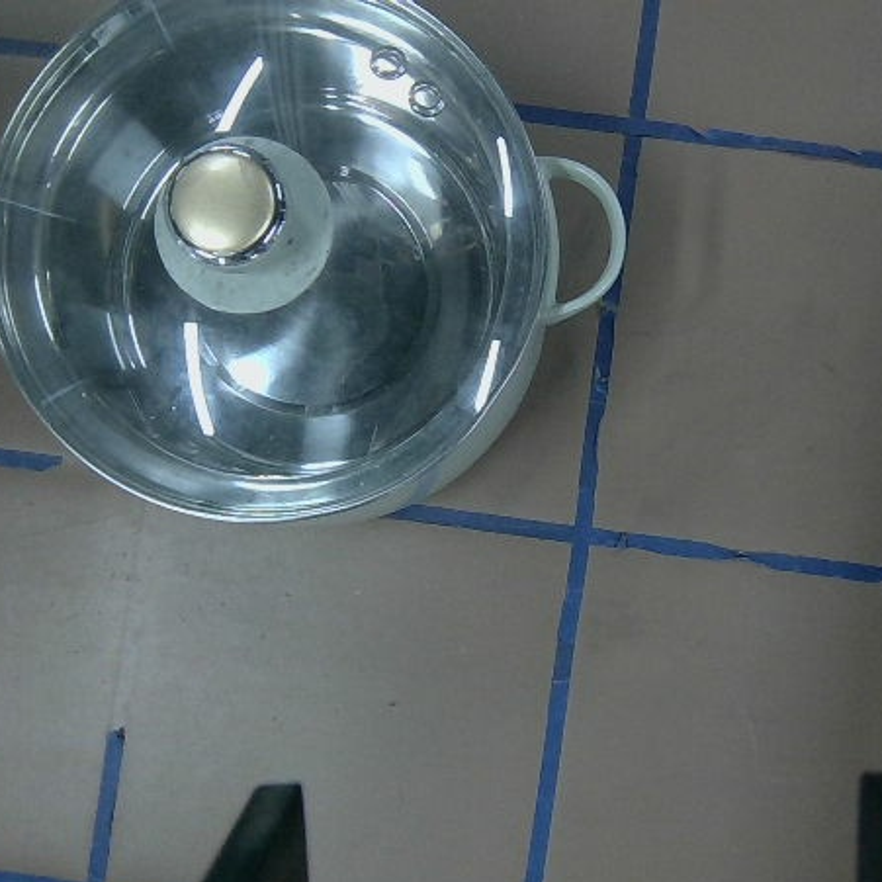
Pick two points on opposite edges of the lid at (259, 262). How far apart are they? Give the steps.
Real size ≈ 24.2 cm
Endpoints: (73, 452), (470, 49)
Size in the image = √((470 - 73)² + (452 - 49)²) = 566 px
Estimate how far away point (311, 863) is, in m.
0.517
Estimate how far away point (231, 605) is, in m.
0.520
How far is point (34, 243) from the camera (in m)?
0.399
